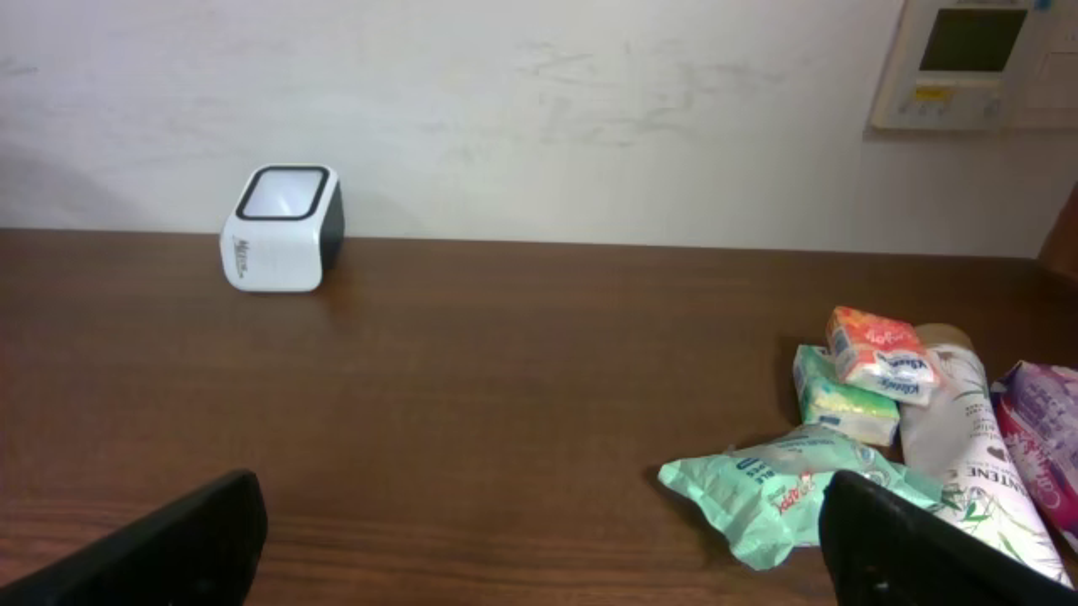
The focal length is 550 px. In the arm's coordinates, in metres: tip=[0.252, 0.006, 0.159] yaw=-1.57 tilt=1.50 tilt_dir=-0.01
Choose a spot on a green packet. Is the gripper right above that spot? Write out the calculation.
Green packet: pixel (753, 487)
Where the gripper would land: below the image
Gap right in the image ≈ 0.110 m
Gap up in the image ≈ 0.124 m
Image right, in the arm's axes = (cos(yaw), sin(yaw)) = (cos(-1.57), sin(-1.57)) = (0.001, -1.000)
Image up, in the arm's axes = (-sin(yaw), cos(yaw)) = (1.000, 0.001)
Move = gap right × image right + gap up × image up = 0.110 × (0.001, -1.000) + 0.124 × (1.000, 0.001) = (0.124, -0.110) m
Goal = tip + move = (0.252, 0.006) + (0.124, -0.110) = (0.376, -0.104) m
Length of the move = √(0.124² + (-0.110)²) = 0.166 m
Lined up (within 0.02 m)? 0.166 ≥ 0.02, so no
